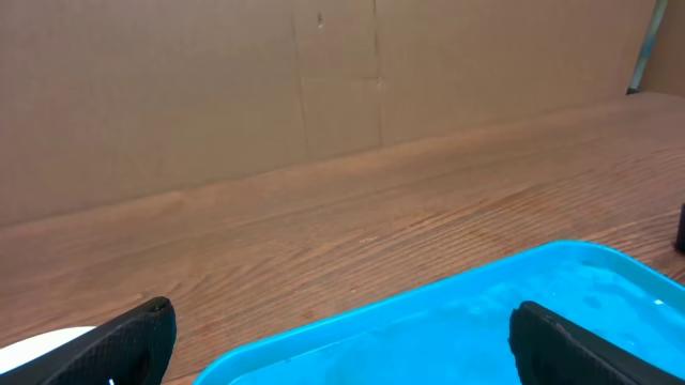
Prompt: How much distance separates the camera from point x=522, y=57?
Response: 713 mm

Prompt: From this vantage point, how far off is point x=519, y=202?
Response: 464 mm

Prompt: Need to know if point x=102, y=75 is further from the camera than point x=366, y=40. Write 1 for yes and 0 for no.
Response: 0

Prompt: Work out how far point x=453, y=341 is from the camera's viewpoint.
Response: 281 mm

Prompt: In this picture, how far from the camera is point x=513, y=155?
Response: 596 mm

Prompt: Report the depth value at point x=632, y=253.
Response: 358 mm

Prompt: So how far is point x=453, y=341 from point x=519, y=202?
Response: 258 mm

